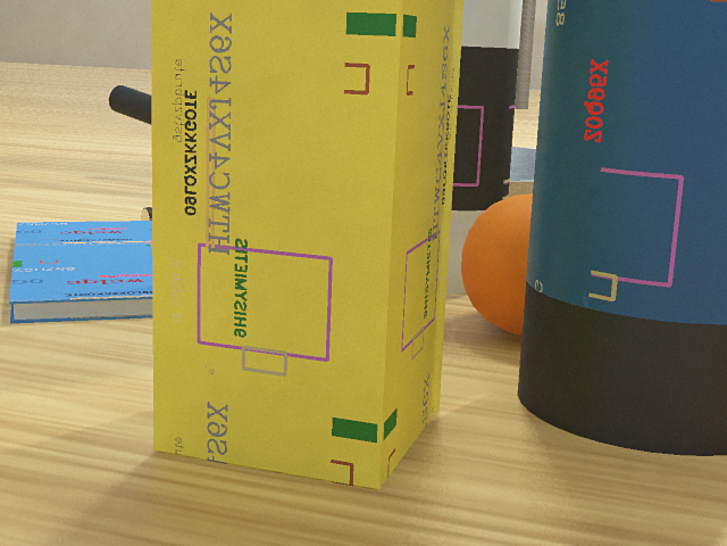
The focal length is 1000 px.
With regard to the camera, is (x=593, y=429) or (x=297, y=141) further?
(x=593, y=429)

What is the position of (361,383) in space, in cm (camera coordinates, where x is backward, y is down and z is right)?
(-25.7, 2.8, 0.0)

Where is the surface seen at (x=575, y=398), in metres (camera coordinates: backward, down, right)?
(-0.305, 0.038, 0.064)

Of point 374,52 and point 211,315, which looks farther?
point 211,315

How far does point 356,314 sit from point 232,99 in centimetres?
6.2

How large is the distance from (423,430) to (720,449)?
8.8cm

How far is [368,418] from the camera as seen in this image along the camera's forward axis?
0.258 meters

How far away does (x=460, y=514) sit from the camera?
251 millimetres

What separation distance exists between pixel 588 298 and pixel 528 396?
0.045 m

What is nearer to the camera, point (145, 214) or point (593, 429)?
point (593, 429)

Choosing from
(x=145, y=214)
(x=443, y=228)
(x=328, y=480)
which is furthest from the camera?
(x=145, y=214)

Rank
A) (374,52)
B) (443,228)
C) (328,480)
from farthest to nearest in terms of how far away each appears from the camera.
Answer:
(443,228), (328,480), (374,52)

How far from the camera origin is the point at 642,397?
293 mm

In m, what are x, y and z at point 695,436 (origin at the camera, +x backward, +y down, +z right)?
(-0.293, 0.048, 0.097)

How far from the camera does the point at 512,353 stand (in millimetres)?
388

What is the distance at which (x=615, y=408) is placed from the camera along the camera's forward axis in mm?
297

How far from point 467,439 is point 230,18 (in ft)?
0.457

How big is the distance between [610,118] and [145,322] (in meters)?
0.212

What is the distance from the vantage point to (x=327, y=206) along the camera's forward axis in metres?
0.250

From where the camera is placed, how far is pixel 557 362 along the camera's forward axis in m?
0.310

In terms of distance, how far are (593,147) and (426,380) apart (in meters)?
0.084

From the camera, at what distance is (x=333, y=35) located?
0.792 ft

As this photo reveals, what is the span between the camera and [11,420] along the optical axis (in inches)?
11.81
